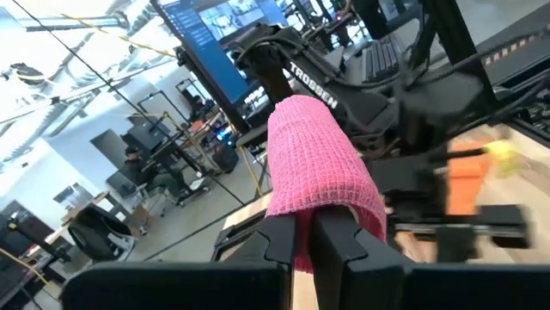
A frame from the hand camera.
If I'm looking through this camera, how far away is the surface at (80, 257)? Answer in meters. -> 2.86 m.
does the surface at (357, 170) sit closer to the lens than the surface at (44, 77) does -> Yes.
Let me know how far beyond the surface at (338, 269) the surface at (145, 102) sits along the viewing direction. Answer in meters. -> 4.71 m.
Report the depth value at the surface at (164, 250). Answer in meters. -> 3.78 m.
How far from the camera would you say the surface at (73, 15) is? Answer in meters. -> 3.74 m.
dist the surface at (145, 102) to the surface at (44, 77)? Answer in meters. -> 1.37 m.
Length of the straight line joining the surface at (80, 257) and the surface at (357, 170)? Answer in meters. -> 3.60 m.
